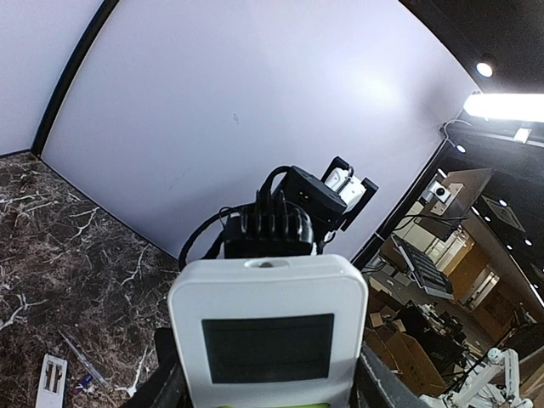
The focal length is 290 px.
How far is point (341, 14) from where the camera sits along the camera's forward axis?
24.83 inches

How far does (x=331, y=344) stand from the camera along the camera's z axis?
0.075 m

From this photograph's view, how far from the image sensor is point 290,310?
0.073 metres

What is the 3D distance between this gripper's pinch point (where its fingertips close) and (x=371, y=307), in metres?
3.812

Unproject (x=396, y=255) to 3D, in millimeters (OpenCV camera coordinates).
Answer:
(376, 143, 767)

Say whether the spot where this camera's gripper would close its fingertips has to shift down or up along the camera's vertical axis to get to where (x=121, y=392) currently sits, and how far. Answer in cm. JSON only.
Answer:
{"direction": "down", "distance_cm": 22.8}

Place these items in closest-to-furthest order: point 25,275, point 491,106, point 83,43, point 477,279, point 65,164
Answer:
point 25,275
point 491,106
point 83,43
point 65,164
point 477,279

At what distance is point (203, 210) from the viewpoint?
0.784 meters

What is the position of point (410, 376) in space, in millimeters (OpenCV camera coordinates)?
(1009, 1185, 1611)

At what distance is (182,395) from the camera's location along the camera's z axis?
0.203ft

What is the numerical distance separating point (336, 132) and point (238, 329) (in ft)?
2.337

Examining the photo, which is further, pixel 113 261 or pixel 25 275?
pixel 113 261

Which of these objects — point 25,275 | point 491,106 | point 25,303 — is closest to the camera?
point 25,303

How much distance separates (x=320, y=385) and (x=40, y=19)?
0.800m

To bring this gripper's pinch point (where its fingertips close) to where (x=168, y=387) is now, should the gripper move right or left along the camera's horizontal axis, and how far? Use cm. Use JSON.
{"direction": "left", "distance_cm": 2.8}

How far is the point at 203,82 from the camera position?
69.3 centimetres

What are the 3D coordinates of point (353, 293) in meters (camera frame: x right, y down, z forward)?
(0.023, 0.024, 0.073)

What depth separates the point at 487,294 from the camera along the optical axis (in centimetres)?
421.4

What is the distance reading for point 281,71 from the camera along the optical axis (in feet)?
2.240

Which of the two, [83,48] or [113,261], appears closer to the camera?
[113,261]

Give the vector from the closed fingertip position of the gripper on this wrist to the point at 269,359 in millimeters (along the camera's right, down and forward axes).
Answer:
(-1, -10, -17)

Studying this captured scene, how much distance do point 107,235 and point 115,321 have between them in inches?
10.01

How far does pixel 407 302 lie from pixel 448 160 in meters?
3.515

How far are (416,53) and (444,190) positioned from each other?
39.6 centimetres

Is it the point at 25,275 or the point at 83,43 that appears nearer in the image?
the point at 25,275

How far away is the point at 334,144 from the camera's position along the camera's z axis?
733mm

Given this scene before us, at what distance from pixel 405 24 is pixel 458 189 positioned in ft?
1.565
